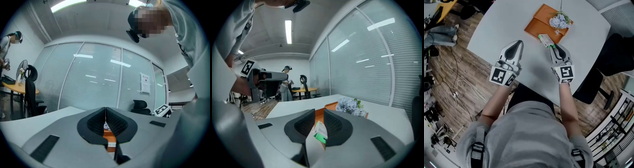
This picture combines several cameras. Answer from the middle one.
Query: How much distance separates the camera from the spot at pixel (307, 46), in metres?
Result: It's roughly 3.481m from the lens.
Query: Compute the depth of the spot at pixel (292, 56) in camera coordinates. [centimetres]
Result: Around 370.1cm.
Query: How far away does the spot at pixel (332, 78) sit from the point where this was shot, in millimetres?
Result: 1267mm from the camera.
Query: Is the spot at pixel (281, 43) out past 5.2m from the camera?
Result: no
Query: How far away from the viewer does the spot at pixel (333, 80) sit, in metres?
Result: 1.231m or so.
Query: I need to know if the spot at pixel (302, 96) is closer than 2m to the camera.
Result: no
